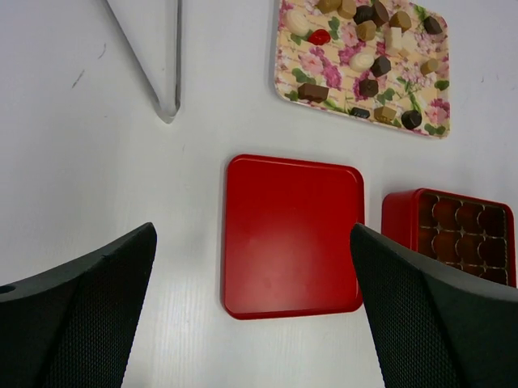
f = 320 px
Which of left or right would make the claim 'the red sweet isn't on the gripper's ___' a lie, judging by the camera view?
right
If this image were displayed normally, would the part of the red box at x=464, y=232 show up on the left or right half?
right
If objects were handed over in order from the top of the image to the bottom, which of the red sweet or the red lid would be handed over last?
the red lid
